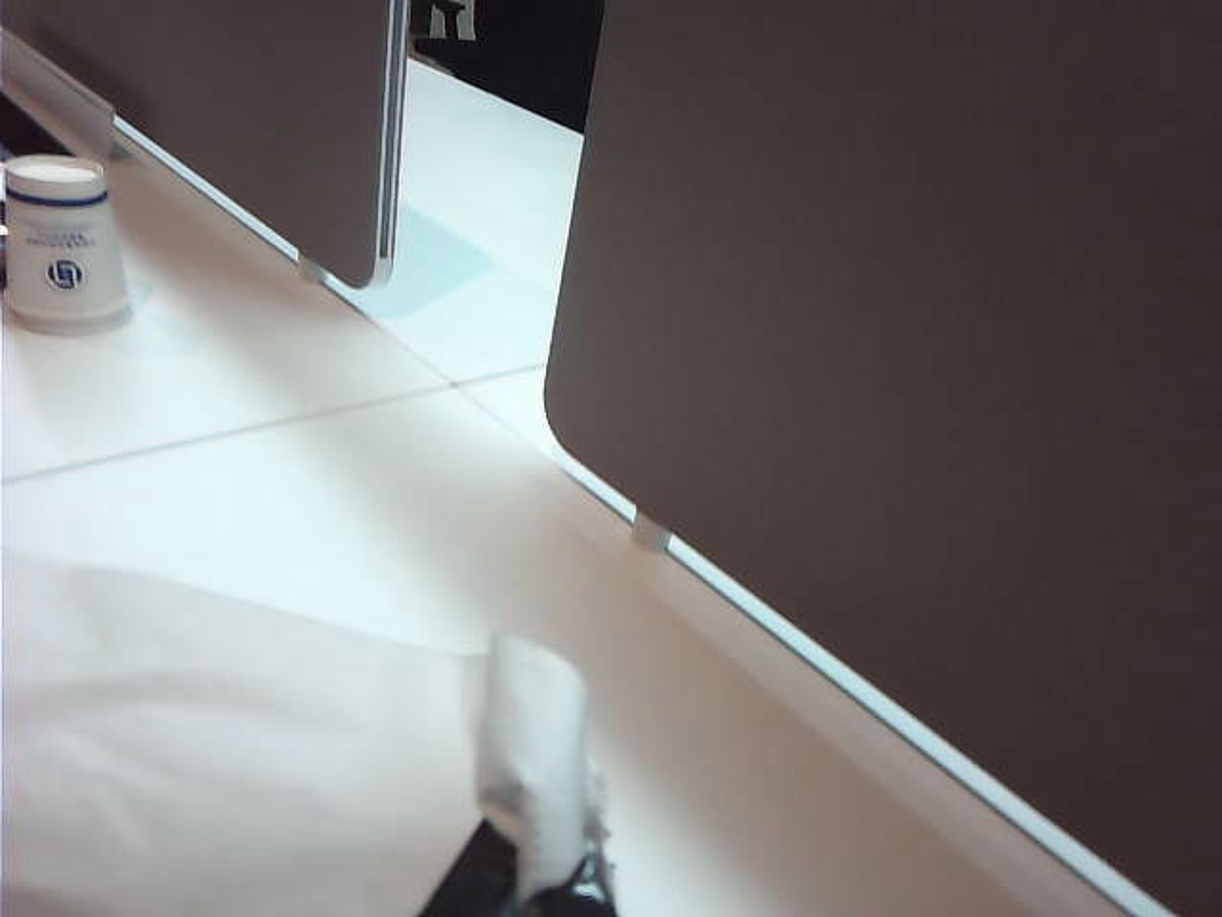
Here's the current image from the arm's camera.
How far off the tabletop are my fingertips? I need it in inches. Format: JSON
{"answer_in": 8.3}
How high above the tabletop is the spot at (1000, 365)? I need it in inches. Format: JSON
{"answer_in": 7.4}
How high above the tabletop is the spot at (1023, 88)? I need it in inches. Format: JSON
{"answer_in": 10.9}
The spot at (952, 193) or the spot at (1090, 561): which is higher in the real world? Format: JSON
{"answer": "spot at (952, 193)"}
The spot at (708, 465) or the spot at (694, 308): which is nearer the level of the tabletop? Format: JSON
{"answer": "spot at (708, 465)"}
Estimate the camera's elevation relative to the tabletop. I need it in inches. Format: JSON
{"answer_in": 11.5}
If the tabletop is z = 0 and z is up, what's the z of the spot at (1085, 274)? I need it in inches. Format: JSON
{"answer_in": 9.0}
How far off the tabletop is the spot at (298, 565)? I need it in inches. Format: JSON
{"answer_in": 0.0}
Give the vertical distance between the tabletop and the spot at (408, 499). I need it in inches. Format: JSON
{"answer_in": 0.0}
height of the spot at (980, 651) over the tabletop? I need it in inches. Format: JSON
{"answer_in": 2.9}
